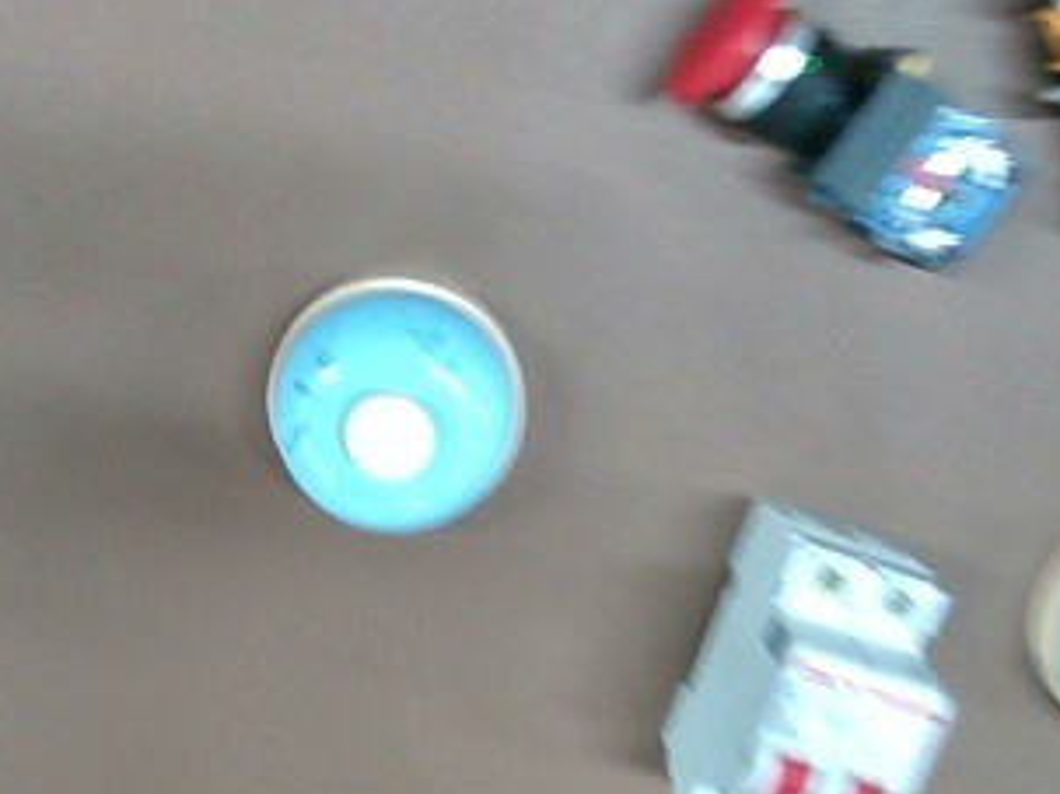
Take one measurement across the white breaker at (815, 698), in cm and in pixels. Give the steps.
Actual size ≈ 6.5 cm
Edges: (697, 652), (942, 748)
Size in pixels = √((942 − 697)² + (748 − 652)²) = 263 px
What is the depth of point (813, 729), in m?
0.29
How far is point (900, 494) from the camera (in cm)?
35.0
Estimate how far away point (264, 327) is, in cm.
34.8
